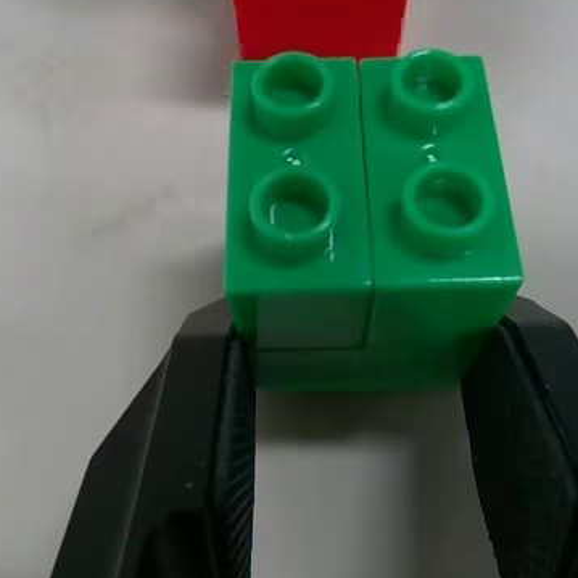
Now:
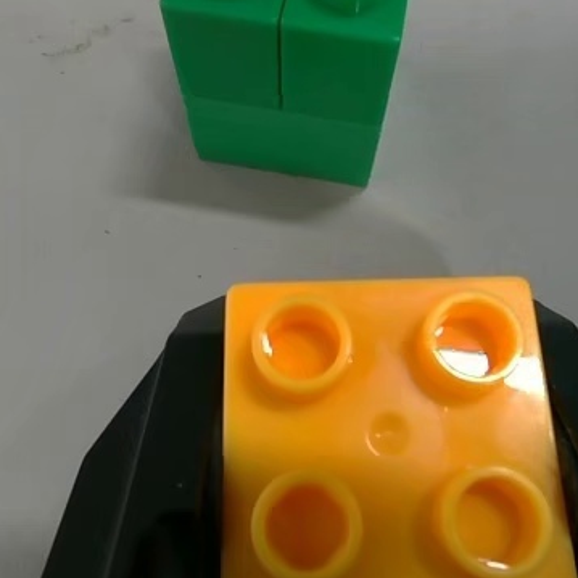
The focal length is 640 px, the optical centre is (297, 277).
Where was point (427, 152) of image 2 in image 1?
hidden
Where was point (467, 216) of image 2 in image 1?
hidden
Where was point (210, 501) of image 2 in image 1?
on the gripper
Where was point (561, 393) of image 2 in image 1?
on the gripper
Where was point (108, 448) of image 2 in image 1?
on the gripper
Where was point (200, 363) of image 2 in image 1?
on the gripper
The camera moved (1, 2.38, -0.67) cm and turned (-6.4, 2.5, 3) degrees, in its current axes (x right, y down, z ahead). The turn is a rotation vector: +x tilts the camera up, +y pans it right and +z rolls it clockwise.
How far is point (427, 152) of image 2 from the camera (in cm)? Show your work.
Same point in image 1: hidden, so can't triangulate
Depth by eye ≈ 11.3 cm
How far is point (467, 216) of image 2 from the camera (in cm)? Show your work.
Same point in image 1: hidden, so can't triangulate
Depth by eye ≈ 10.8 cm
